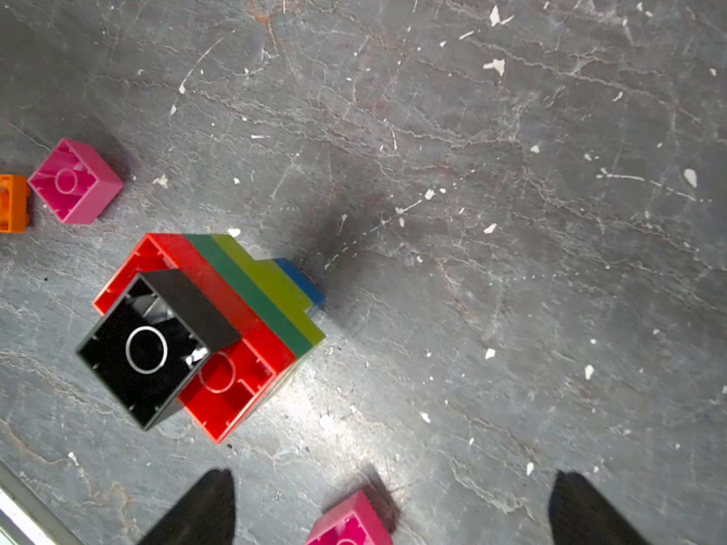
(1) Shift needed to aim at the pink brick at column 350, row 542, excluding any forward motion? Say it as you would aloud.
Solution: three centimetres to the left and fourteen centimetres down
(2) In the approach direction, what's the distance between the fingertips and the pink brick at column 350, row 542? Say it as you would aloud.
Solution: seven centimetres
